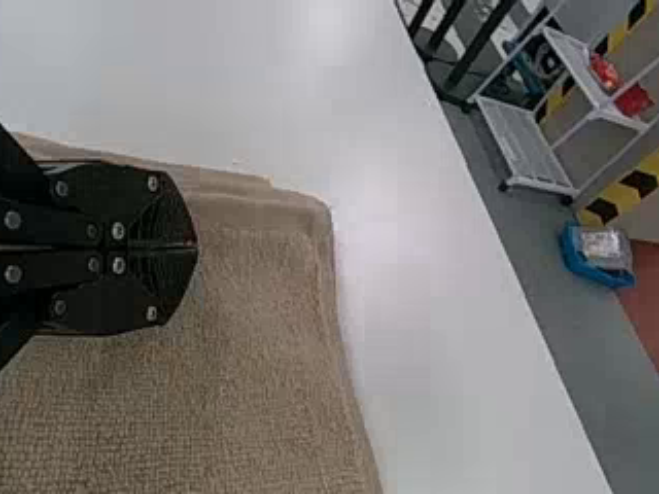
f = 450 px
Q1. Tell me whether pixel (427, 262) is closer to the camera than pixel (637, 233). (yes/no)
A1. yes

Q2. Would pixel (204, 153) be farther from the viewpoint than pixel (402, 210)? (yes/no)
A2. no

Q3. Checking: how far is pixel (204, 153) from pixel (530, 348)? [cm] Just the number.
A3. 25.5

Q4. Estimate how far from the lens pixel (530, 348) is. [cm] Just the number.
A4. 30.4

